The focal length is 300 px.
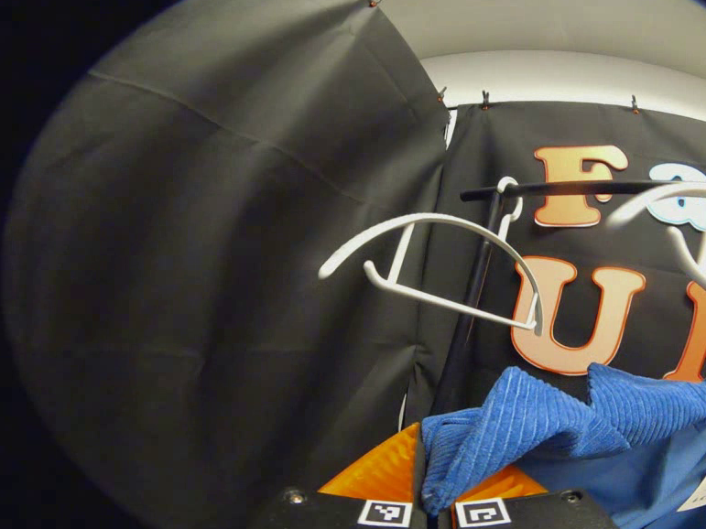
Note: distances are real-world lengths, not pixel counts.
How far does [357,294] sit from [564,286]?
477 mm

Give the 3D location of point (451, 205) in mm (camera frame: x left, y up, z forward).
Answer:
(-292, 209, 837)

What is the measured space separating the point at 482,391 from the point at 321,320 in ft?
1.464

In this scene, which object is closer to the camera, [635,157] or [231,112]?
[231,112]

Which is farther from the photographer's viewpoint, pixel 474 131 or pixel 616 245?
pixel 474 131

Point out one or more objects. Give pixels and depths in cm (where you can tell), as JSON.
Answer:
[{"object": "black rail", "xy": [634, 188], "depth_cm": 16.9}, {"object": "blue corduroy jacket", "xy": [630, 415]}]

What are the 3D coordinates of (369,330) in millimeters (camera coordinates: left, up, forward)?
(-36, -183, 700)

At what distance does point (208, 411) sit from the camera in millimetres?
384

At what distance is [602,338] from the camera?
428 mm

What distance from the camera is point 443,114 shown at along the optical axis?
2.941 feet

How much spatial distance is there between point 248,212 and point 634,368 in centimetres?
80.3

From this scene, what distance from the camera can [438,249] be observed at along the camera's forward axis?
2.743 ft

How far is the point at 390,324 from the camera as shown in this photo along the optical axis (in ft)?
2.516

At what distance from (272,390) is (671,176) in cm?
108.3

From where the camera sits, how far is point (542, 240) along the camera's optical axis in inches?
23.62

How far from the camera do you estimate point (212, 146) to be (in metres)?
0.364

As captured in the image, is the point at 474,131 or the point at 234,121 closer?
the point at 234,121

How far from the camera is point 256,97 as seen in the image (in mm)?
392
